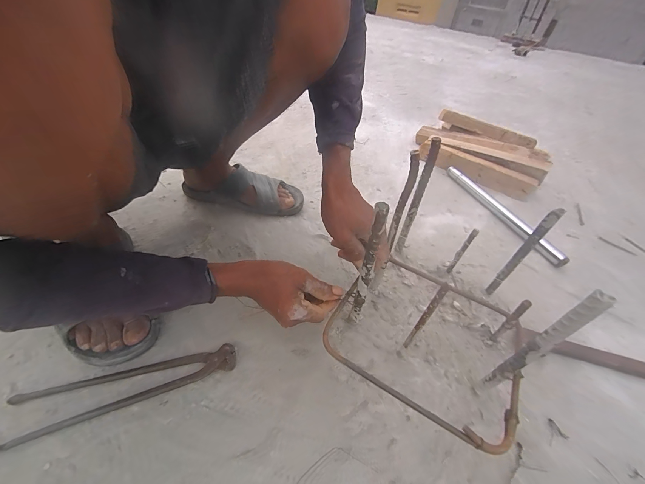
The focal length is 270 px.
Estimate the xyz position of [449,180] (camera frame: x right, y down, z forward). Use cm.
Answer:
(36.4, -17.5, 78.6)

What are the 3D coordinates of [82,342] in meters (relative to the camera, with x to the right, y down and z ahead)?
(-0.312, 0.130, 0.355)

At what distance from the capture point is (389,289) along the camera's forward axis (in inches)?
19.21

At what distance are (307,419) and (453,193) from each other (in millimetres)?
662

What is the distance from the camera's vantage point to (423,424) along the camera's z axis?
347 mm

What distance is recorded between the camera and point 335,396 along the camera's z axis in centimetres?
36.2

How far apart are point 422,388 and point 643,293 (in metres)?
0.549

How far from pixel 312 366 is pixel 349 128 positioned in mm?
329

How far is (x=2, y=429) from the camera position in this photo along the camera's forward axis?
302 mm

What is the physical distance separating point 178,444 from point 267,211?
0.409 m

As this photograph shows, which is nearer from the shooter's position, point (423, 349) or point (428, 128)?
point (423, 349)

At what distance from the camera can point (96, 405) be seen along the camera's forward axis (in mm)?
326

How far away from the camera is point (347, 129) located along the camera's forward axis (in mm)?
357

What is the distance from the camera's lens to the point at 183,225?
1.896 feet

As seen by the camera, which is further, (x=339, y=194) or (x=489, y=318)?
(x=489, y=318)

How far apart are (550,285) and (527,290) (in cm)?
4.5

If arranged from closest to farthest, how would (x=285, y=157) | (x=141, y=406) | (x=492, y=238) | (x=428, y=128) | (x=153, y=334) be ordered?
(x=141, y=406)
(x=153, y=334)
(x=492, y=238)
(x=285, y=157)
(x=428, y=128)

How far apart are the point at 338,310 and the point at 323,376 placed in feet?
0.314

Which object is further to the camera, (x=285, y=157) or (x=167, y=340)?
(x=285, y=157)

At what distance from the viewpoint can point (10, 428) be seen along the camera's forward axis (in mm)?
303

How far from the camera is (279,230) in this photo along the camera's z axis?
57.1 cm

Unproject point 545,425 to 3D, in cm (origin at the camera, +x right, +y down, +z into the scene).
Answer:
(29.7, 24.4, 36.3)

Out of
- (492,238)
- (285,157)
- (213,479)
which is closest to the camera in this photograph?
(213,479)
